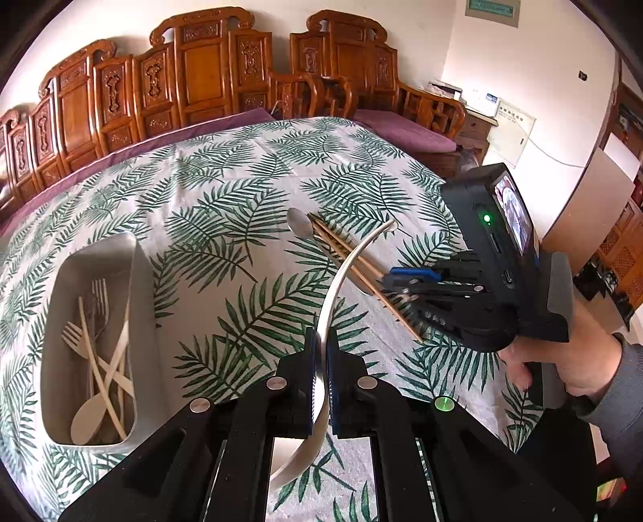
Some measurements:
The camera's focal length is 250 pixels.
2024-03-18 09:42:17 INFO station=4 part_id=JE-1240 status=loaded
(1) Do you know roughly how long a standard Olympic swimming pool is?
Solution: 50 metres
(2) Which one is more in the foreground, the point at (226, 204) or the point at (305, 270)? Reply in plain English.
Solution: The point at (305, 270) is the nearer one.
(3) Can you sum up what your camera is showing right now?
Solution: My gripper is holding a long spoon over a cloth-covered table with a tray of utensils and a pair of chopsticks, while a person's hand holds another gripper device on the right.
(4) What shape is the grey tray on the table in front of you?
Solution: Rectangular with rounded corners
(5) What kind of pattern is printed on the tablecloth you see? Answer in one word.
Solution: Leaves
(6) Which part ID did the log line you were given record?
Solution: The recorded part ID is JE-1240.
